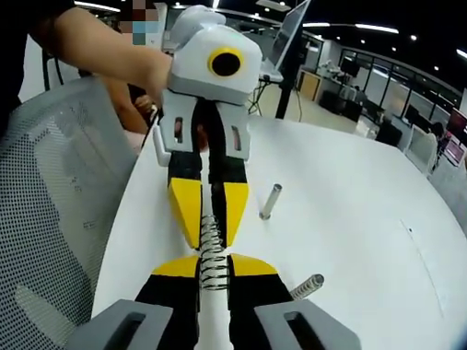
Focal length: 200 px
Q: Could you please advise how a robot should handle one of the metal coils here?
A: Gently, without stretching or bending it.
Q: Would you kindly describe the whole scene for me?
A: Two grippers with yellow and black jaws meet at a metal spring above a white table, where more small metal pieces lie. A grey mesh chair is on the left, with people near the table. Behind is a large office-like room with ceiling lights and screens.
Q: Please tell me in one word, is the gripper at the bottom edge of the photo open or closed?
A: Closed
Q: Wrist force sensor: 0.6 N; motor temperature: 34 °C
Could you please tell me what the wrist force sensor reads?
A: The wrist force sensor reads 0.6 N.
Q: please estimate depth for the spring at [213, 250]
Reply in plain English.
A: The spring at [213, 250] is at a depth of 121 mm.
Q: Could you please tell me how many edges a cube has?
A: Twelve edges
